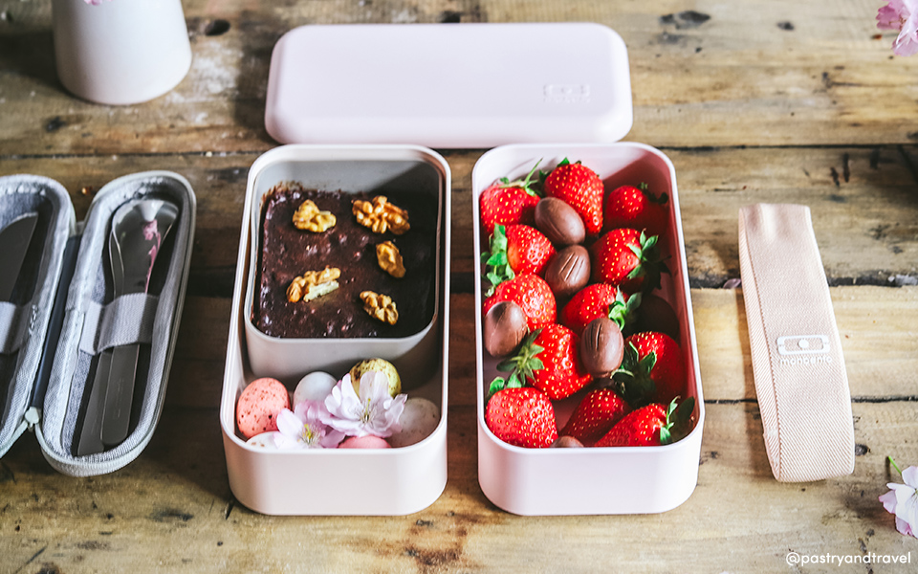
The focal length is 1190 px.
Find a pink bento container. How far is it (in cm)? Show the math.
Pixel: (592, 464)
Edges: (589, 513), (592, 145)
Span in pixels = sqrt((592 - 589)**2 + (513 - 145)**2) = 368 px
Real span ~ 15.6 cm
Depth = focal length * real span / span in pixels = 1190 * 15.6 / 368 = 50.4 cm
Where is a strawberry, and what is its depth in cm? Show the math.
Pixel: (651, 426)
Edges: (594, 445), (693, 408)
Span in pixels = sqrt((693 - 594)**2 + (445 - 408)**2) = 106 px
Real span ~ 4.4 cm
Depth = focal length * real span / span in pixels = 1190 * 4.4 / 106 = 49.4 cm
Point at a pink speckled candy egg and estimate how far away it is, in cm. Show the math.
Pixel: (261, 407)
Edges: (242, 434), (278, 381)
Span in pixels = sqrt((278 - 242)**2 + (434 - 381)**2) = 64 px
Real span ~ 2.8 cm
Depth = focal length * real span / span in pixels = 1190 * 2.8 / 64 = 52.1 cm
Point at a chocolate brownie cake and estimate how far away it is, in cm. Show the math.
Pixel: (351, 264)
Edges: (259, 268), (435, 264)
Span in pixels = sqrt((435 - 259)**2 + (268 - 264)**2) = 176 px
Real span ~ 8.3 cm
Depth = focal length * real span / span in pixels = 1190 * 8.3 / 176 = 56.1 cm
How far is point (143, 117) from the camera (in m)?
0.660
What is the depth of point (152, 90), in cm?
66.2
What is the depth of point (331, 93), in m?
0.642
